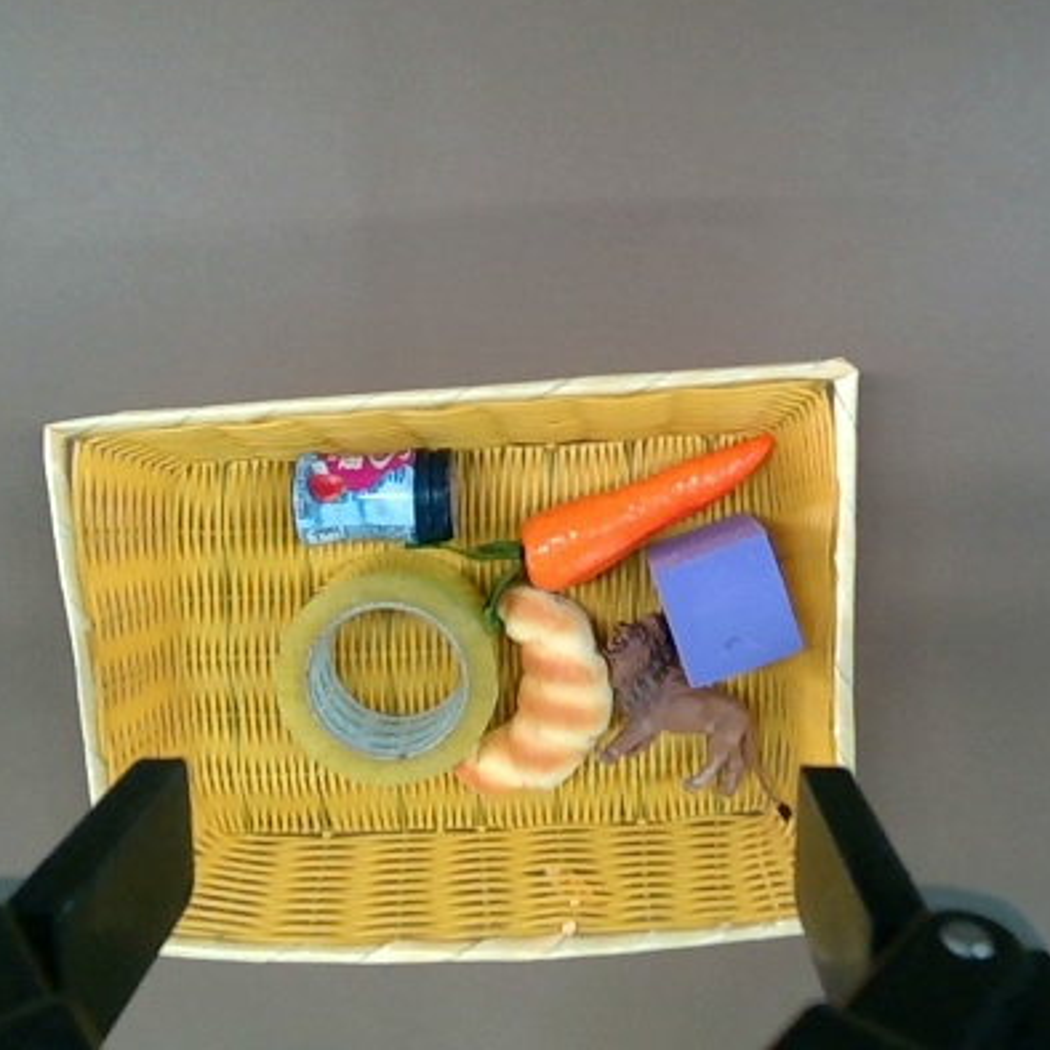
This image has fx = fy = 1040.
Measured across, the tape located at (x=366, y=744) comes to 11.2 centimetres.
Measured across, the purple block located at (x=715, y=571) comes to 5.8 centimetres.
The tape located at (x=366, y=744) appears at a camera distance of 53.4 centimetres.
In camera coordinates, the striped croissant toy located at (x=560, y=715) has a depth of 53.6 centimetres.
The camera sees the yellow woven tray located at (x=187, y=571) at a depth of 56.3 centimetres.
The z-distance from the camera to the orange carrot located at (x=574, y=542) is 52.6 centimetres.
